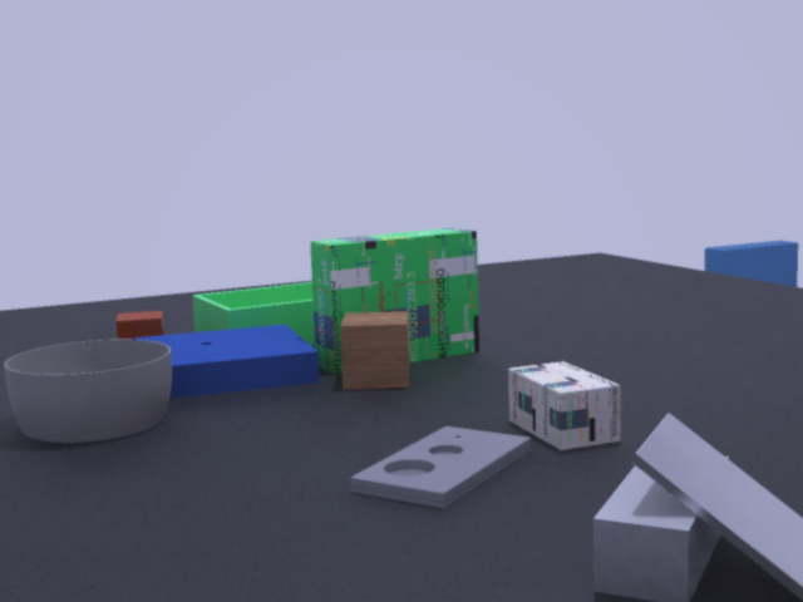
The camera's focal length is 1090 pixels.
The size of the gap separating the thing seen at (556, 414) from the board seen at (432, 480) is 1.9 centimetres.
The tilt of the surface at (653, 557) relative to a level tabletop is 90 degrees.
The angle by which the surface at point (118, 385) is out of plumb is 2 degrees.
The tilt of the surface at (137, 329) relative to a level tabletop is 90 degrees.
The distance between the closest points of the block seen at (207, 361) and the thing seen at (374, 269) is 1.1 centimetres.
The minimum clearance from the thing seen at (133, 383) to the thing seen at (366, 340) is 14.9 centimetres.
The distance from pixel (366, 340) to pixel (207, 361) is 14.2 centimetres.
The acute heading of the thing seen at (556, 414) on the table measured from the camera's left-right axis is 70 degrees.
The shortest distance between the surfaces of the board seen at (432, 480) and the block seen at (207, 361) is 21.6 centimetres.
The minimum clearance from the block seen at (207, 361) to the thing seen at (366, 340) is 2.4 centimetres.
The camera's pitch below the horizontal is 10 degrees.
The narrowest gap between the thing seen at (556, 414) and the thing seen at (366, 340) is 13.8 centimetres.
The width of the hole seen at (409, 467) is 3.4 centimetres.
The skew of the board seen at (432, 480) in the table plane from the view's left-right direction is 59 degrees.
